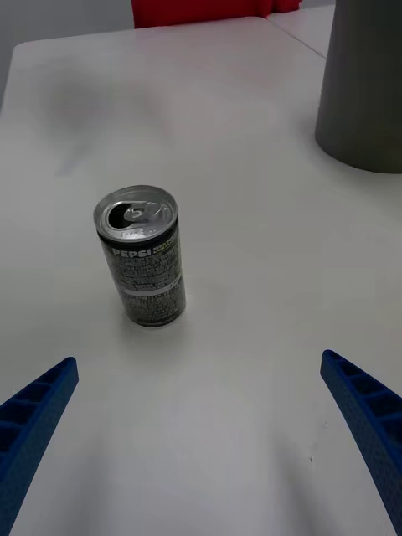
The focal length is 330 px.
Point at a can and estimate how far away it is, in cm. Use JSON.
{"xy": [140, 240], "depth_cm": 18.9}
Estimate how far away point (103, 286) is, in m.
0.290
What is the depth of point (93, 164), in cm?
40.8
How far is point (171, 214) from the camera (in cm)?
20.0
